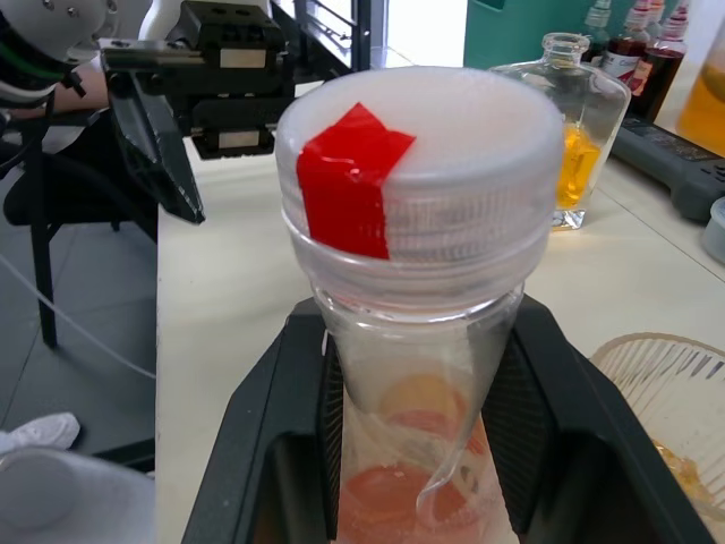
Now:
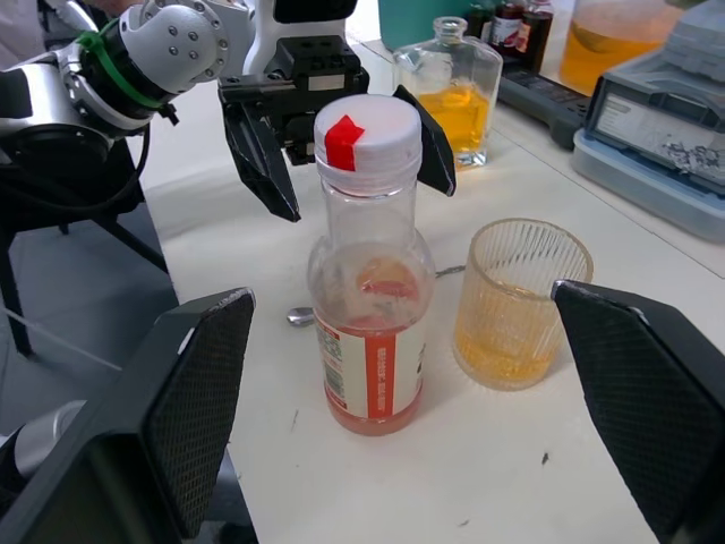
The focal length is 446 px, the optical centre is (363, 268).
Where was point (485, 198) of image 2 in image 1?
[579, 273]
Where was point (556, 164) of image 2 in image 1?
[678, 240]
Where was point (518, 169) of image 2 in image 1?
[624, 239]
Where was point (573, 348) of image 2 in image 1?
on the gripper
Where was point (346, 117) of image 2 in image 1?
moved
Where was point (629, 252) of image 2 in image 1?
out of view
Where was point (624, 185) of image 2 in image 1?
out of view
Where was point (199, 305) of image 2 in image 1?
on the gripper
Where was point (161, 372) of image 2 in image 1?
on the gripper
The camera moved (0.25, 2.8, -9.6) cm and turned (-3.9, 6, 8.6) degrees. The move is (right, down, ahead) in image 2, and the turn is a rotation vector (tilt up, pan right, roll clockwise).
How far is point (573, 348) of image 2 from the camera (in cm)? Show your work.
Match in image 1: it moves with the camera, so can't triangulate
Estimated depth ≈ 9.7 cm
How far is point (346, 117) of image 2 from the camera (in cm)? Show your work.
Match in image 1: it moved, so can't triangulate
Estimated depth ≈ 15.1 cm
